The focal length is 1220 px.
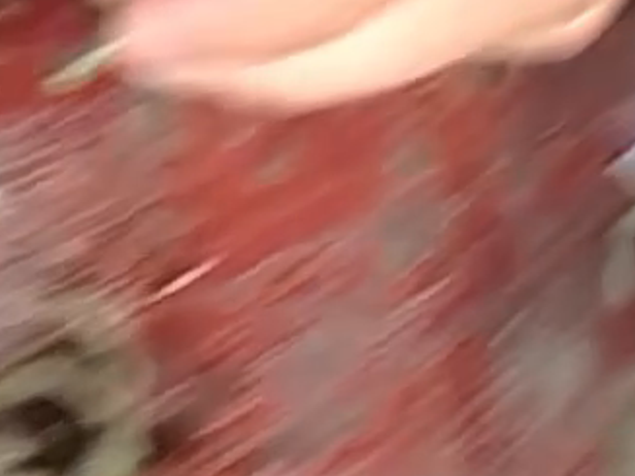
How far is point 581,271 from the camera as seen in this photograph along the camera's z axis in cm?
14.1

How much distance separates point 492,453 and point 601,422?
0.041 feet

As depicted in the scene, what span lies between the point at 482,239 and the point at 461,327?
12 mm

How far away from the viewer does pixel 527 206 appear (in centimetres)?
14.7

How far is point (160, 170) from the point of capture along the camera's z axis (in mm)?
147

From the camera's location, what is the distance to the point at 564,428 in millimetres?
138

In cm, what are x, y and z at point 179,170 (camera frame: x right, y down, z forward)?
(-1.7, -0.8, 14.7)

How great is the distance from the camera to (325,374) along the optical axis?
0.457 ft

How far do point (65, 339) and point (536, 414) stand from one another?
0.05 metres

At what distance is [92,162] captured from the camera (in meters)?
0.15

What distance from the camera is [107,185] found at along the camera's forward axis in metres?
0.15

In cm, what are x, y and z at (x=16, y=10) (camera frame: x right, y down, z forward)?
(-3.8, -2.9, 15.4)

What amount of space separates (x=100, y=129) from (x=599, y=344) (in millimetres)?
64

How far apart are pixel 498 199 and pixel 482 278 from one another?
0.034 feet

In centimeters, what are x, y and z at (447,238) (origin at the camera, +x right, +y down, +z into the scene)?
(1.5, 0.0, 14.5)

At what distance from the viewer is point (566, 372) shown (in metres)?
0.14

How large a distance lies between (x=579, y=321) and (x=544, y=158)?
2.1 centimetres

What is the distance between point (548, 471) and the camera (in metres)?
0.14
